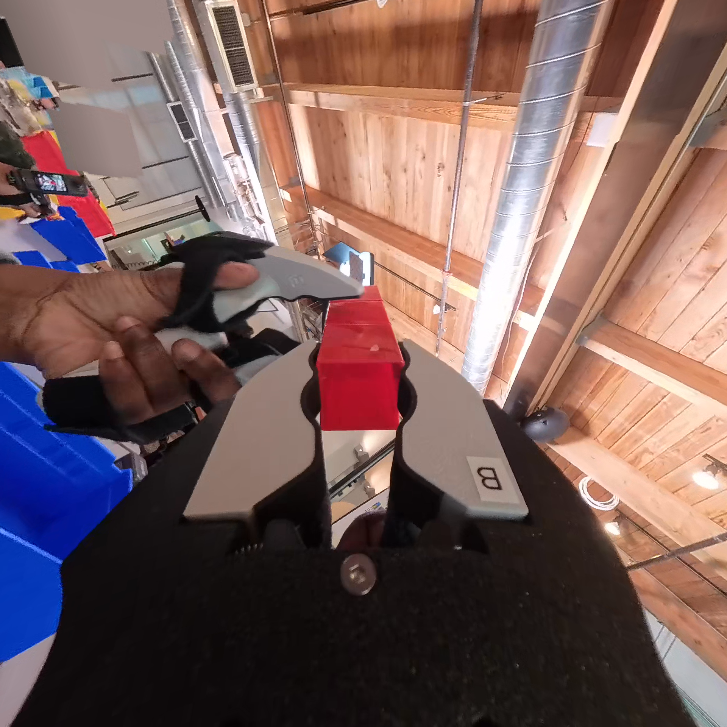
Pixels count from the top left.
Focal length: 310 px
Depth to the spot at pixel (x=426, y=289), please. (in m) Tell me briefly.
That's 3.84 meters.
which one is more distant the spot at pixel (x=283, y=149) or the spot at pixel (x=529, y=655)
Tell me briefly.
the spot at pixel (x=283, y=149)
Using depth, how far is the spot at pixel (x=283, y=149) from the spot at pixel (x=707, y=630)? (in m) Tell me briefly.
roughly 7.62 meters
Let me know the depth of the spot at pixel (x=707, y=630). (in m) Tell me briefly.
The camera is 2.91 meters from the spot at pixel (x=707, y=630).
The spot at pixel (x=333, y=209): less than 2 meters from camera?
nope
